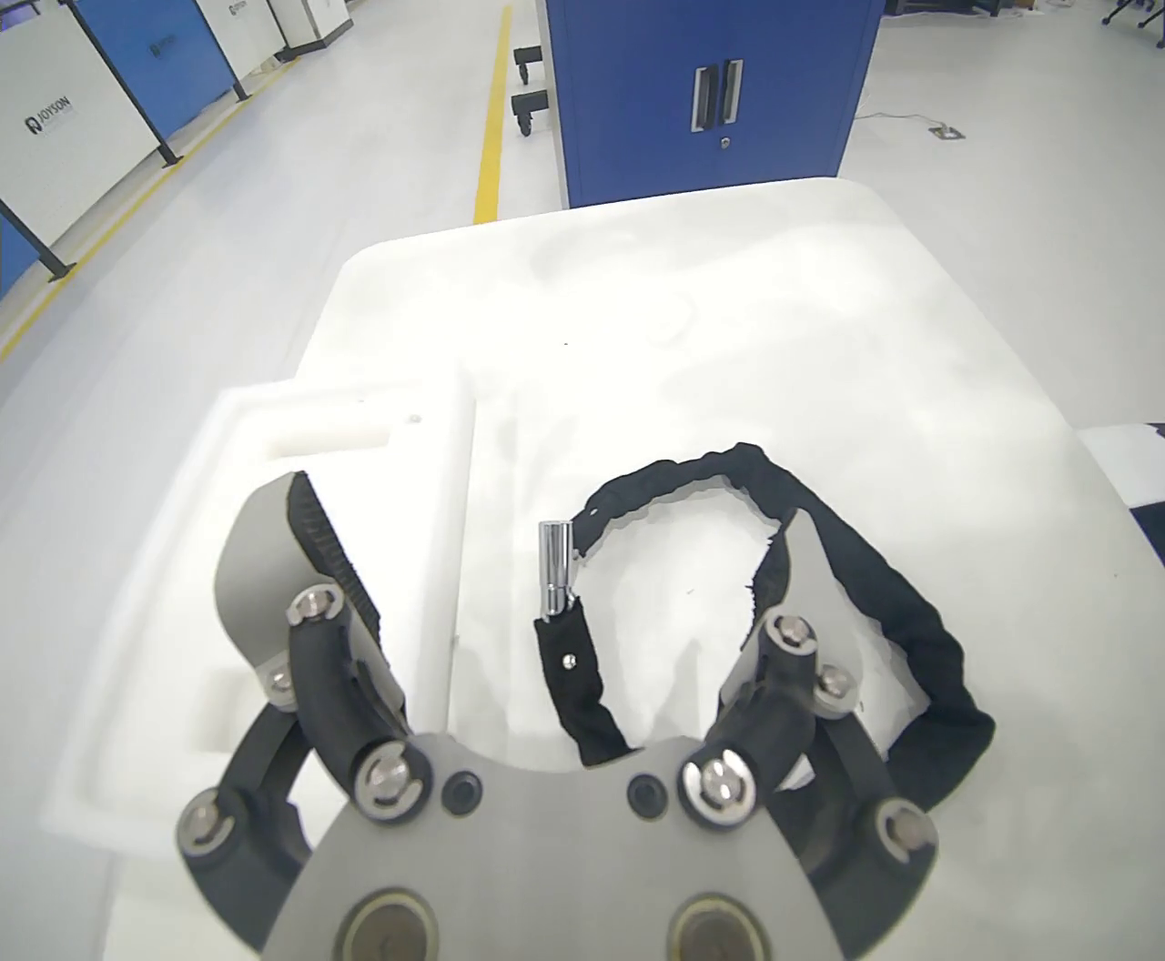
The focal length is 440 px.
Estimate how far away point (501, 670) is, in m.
0.236
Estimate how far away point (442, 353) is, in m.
0.389
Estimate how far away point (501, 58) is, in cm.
299.8
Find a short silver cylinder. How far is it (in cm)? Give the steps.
Pixel: (555, 566)
Endpoints: (555, 521), (557, 615)
Span in the image = sqrt((557 - 555)^2 + (615 - 521)^2) = 94 px
True span ≈ 4.9 cm
Depth = focal length * true span / span in the image = 440 * 4.9 / 94 = 22.9 cm
